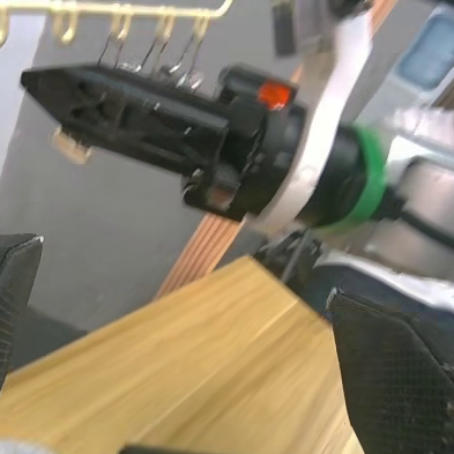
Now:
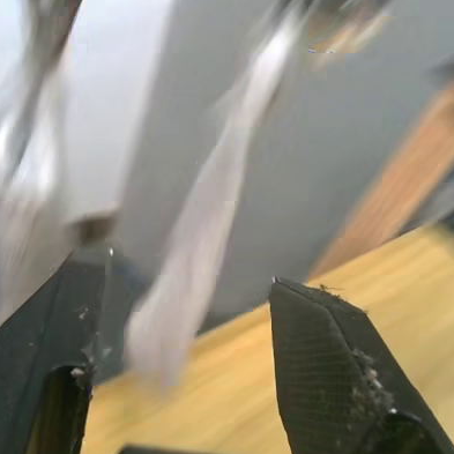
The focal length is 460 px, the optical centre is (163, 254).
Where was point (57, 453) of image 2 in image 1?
on the gripper
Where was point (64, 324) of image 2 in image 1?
on the gripper
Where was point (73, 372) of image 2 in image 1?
on the gripper
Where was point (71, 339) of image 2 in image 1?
on the gripper
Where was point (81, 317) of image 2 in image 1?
on the gripper
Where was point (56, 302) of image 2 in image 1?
on the gripper
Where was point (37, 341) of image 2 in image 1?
on the gripper
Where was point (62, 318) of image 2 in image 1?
on the gripper
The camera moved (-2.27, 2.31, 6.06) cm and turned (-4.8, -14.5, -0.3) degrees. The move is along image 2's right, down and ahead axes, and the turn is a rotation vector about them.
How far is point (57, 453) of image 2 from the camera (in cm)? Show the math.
Match in image 1: it moves with the camera, so can't triangulate
Estimated depth ≈ 6.9 cm
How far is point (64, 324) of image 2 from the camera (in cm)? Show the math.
Match in image 1: it moves with the camera, so can't triangulate
Estimated depth ≈ 7.0 cm
